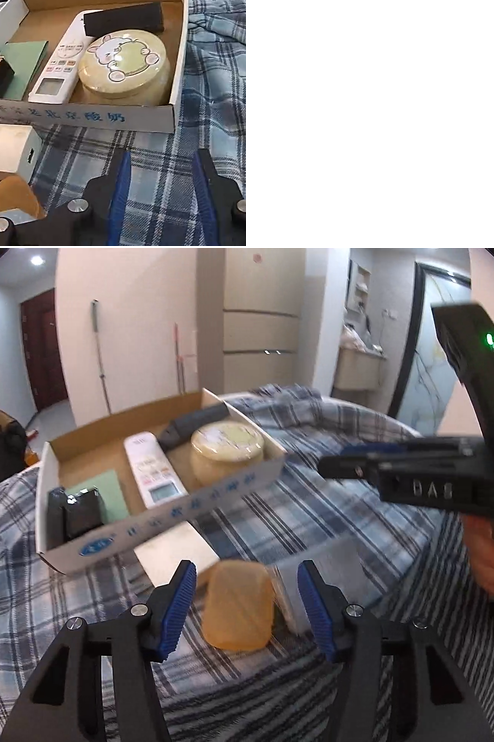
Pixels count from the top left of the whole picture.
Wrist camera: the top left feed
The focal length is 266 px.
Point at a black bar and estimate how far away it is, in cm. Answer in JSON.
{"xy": [123, 18], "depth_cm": 22.2}
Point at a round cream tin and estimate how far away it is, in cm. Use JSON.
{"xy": [125, 67], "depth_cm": 18.9}
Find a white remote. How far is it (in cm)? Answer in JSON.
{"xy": [63, 65], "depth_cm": 24.6}
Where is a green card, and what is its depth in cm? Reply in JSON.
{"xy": [26, 58], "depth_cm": 27.0}
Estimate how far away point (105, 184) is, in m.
0.09
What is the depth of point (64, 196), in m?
0.17
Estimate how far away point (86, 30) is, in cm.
22.4
